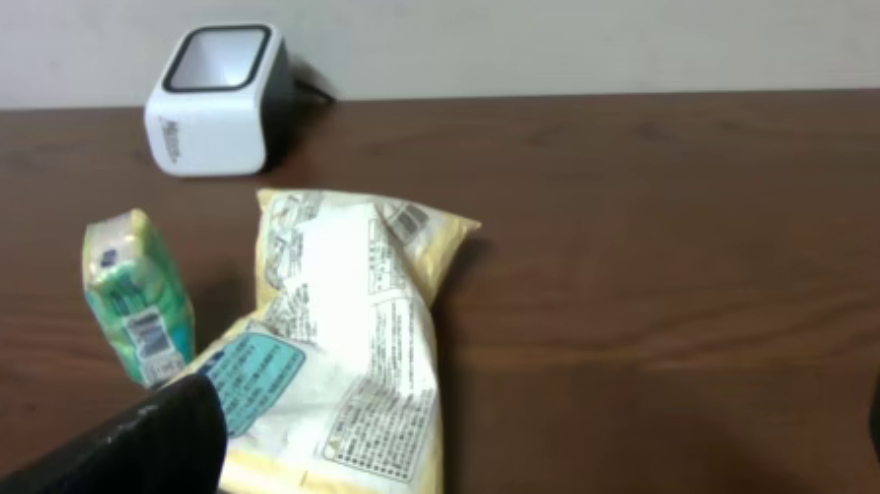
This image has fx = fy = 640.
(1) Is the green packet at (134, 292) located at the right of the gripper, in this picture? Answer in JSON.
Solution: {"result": false}
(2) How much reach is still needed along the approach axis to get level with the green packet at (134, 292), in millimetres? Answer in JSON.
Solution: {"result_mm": 168}
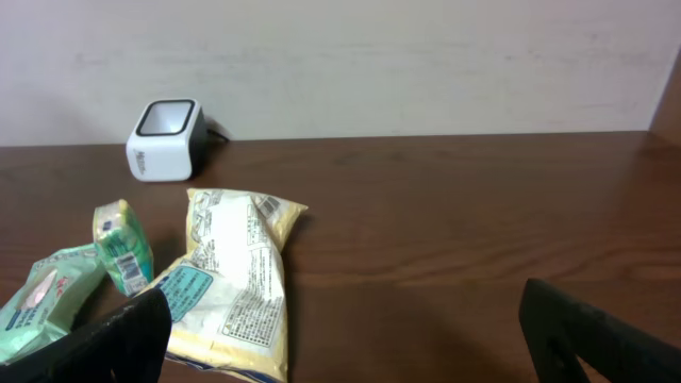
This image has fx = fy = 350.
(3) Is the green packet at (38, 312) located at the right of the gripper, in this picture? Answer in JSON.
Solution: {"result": false}
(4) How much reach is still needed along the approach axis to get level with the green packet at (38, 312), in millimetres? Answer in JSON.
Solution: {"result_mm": 127}
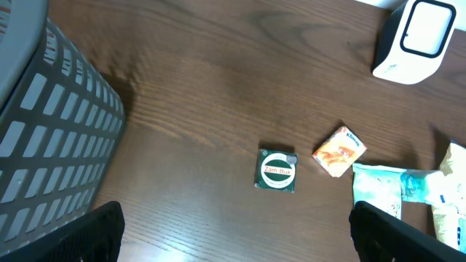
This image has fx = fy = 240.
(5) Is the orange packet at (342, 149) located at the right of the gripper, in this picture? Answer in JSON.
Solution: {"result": true}
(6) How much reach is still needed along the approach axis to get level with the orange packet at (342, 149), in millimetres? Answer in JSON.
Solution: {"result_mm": 266}
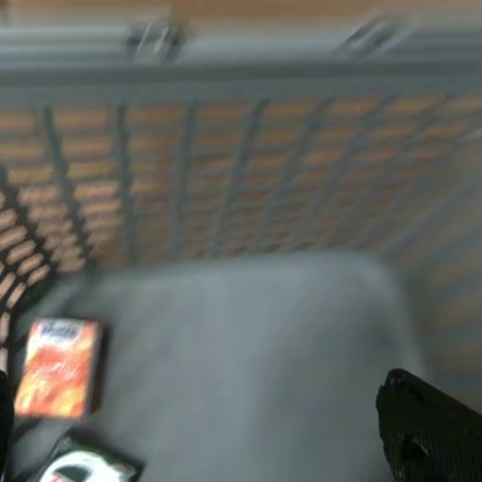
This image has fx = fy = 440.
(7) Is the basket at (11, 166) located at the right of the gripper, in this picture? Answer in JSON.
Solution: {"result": false}
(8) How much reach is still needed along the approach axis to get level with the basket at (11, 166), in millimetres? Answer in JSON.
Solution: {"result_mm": 161}
